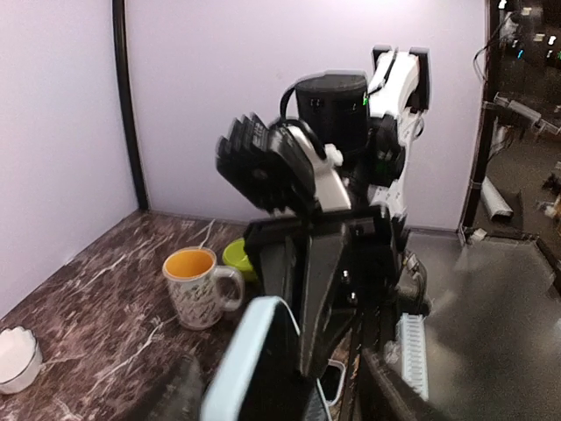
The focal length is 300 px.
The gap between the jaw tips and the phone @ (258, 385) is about 13 millimetres.
